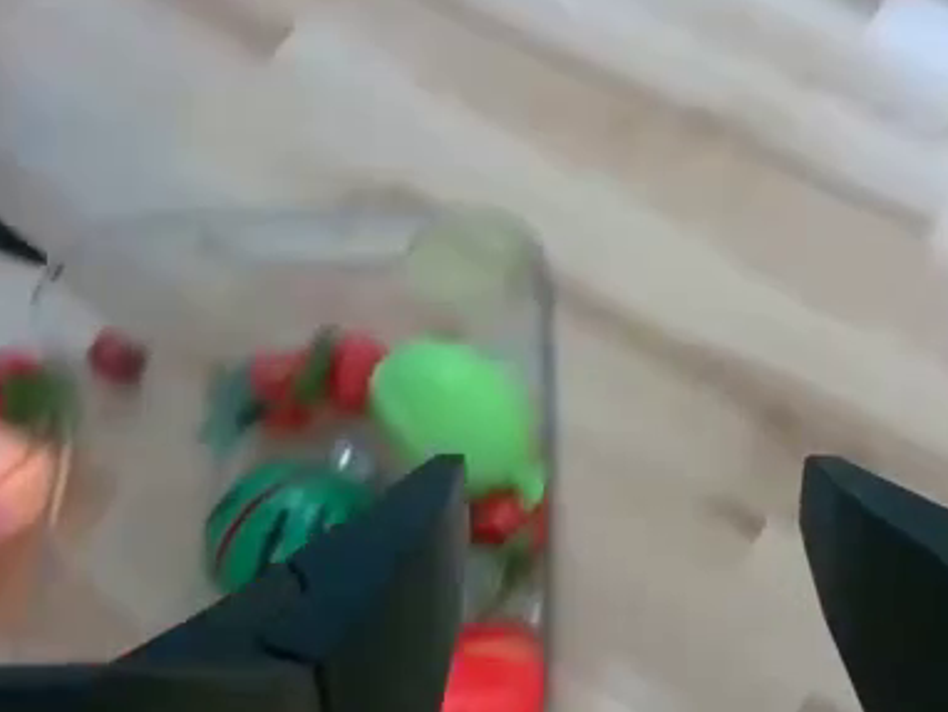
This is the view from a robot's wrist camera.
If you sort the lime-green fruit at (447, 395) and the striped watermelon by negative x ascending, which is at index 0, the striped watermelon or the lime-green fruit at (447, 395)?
the lime-green fruit
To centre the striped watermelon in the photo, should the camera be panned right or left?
left
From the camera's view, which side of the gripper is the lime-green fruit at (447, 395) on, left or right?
left
